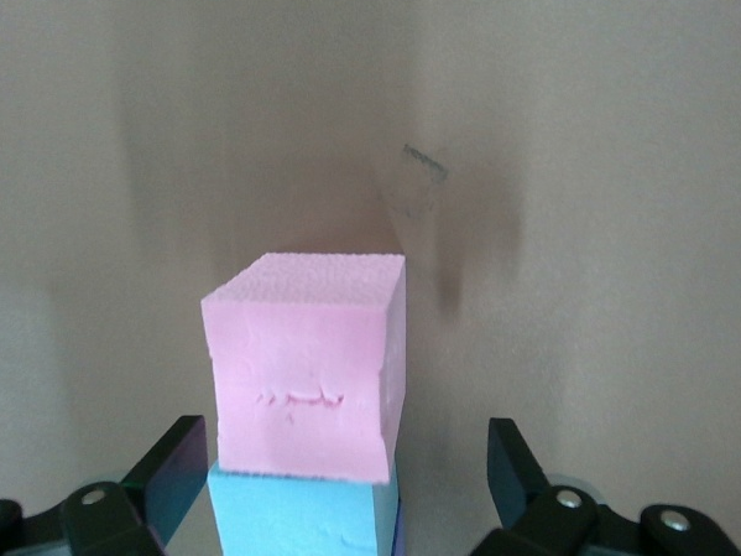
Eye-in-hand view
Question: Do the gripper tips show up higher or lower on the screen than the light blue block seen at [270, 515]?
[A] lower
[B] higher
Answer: [B]

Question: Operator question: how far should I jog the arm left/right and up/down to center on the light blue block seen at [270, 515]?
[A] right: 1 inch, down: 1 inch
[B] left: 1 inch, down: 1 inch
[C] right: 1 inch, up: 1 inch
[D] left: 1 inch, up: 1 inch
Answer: [B]

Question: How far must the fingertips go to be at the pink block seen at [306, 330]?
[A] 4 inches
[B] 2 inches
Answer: [B]

